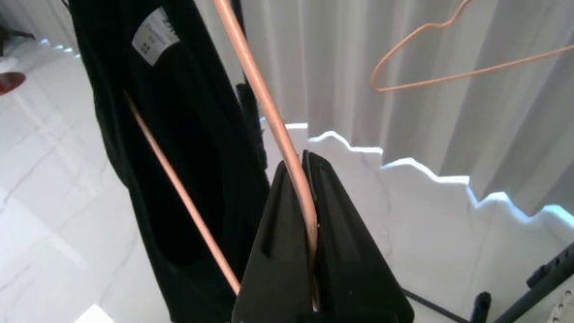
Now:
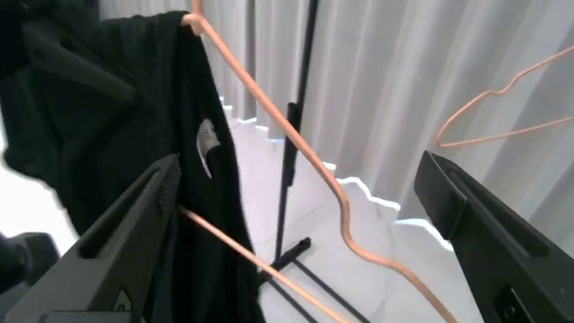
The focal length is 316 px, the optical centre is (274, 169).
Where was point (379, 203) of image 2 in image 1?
[361, 151]
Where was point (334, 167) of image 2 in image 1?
[305, 125]
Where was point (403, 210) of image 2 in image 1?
[387, 154]
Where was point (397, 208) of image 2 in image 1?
[379, 152]
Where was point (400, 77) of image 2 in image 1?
[352, 16]
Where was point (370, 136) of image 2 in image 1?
[336, 86]
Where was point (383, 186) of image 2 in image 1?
[361, 135]
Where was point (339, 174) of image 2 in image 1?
[313, 131]
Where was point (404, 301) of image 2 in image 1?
[408, 247]
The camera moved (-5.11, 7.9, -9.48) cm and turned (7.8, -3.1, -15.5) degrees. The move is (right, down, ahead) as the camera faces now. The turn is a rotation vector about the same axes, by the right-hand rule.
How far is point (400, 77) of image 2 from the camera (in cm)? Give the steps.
Match in image 1: (352, 16)
Lens distortion: small
Without the rotation = (352, 16) rotated by (-7.8, 3.1, 15.5) degrees = (397, 91)
Disparity in y = 91 − 77 = 14 px
Pixels from centre = 91 − 169 = -78 px
Depth = (focal length × move down − pixels from centre × move ahead) ÷ disparity = (316 × 7.9 − (-78) × (-9.48)) ÷ 14 = (2496.4 − 739.44) ÷ 14 = 1756.96 ÷ 14 = 125.5 cm
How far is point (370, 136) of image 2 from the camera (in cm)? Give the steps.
Match in image 1: (336, 86)
Lens distortion: small
Without the rotation = (336, 86) rotated by (-7.8, 3.1, 15.5) degrees = (366, 151)
Disparity in y = 151 − 136 = 15 px
Pixels from centre = 151 − 169 = -18 px
Depth = (focal length × move down − pixels from centre × move ahead) ÷ disparity = (316 × 7.9 − (-18) × (-9.48)) ÷ 15 = (2496.4 − 170.64) ÷ 15 = 2325.76 ÷ 15 = 155.1 cm
